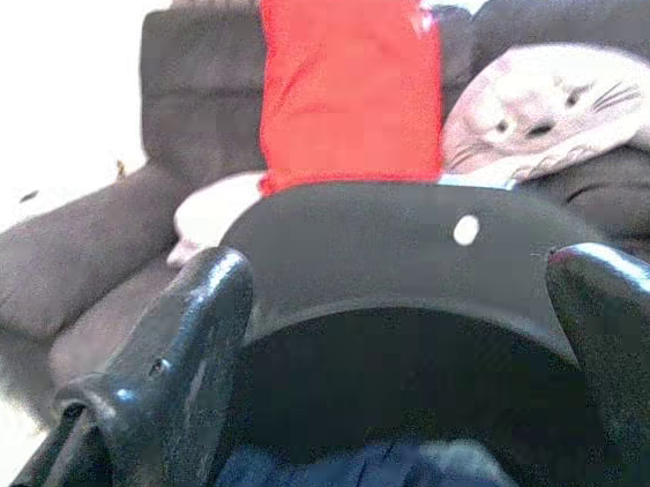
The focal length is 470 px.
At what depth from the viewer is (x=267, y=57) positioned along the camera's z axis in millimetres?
1028

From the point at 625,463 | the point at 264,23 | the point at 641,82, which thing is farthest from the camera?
the point at 264,23

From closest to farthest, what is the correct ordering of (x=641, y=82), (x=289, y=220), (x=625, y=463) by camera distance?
(x=625, y=463) → (x=289, y=220) → (x=641, y=82)

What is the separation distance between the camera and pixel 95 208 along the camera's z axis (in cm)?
102.4

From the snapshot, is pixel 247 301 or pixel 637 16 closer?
pixel 247 301

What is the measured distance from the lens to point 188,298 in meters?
0.07

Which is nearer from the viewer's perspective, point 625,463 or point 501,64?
point 625,463

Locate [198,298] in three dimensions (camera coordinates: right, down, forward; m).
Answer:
(-0.021, 0.009, 0.076)

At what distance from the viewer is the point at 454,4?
1.03 metres

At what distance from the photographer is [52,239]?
922 mm

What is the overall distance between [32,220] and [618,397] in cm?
111.3

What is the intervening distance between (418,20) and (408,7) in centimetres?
3.3

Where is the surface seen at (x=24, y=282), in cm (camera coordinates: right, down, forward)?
(-54.8, 7.0, 85.2)

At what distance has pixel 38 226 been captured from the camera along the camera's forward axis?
948 mm

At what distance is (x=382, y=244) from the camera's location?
1.527 feet

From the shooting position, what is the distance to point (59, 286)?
872 millimetres

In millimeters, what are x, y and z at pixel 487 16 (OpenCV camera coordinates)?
(357, -497, 1005)

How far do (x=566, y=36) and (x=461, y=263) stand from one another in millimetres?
753

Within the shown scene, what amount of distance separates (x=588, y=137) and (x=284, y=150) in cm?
56.7

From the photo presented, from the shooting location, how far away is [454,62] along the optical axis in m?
1.01

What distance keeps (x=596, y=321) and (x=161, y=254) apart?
1038 millimetres

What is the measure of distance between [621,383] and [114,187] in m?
1.18

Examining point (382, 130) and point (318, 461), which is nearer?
point (318, 461)
